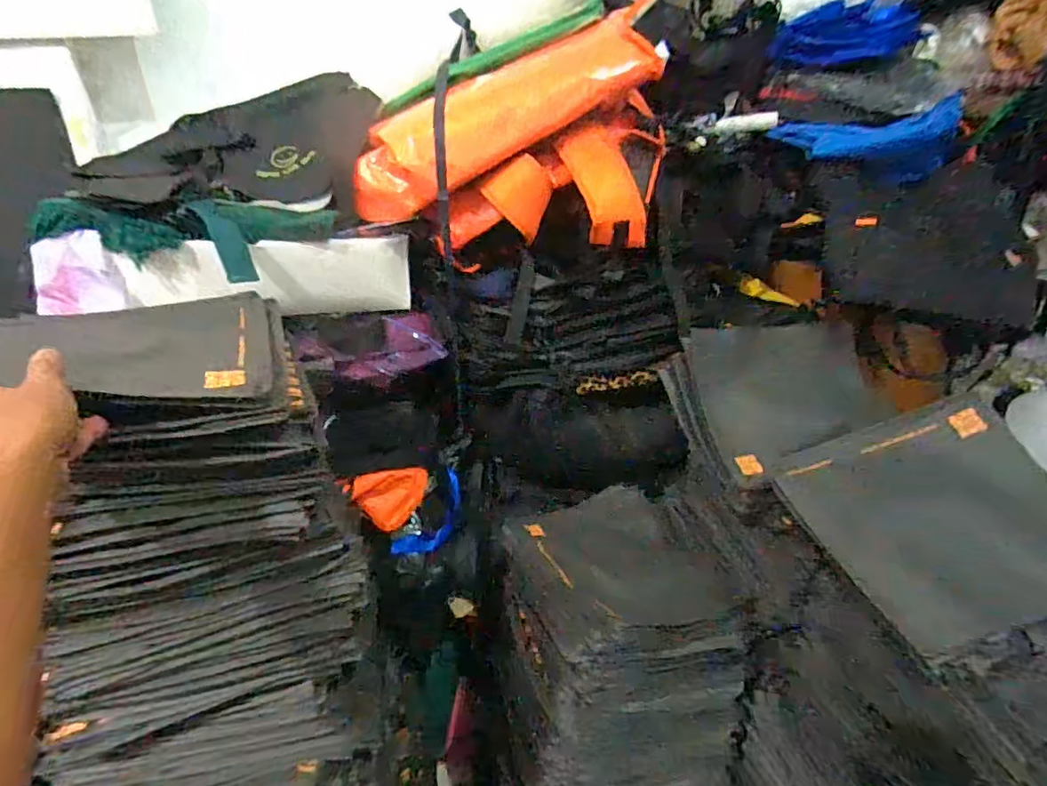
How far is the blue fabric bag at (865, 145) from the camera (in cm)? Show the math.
Edges: (767, 137), (962, 103)
Real span ≈ 36.3 cm
Apparent span = √((962 − 767)² + (137 − 103)²) = 198 px
Focal length ≈ 570 px
Depth = focal length × real span ÷ apparent span = 570 × 36.3 ÷ 198 = 104.5 cm
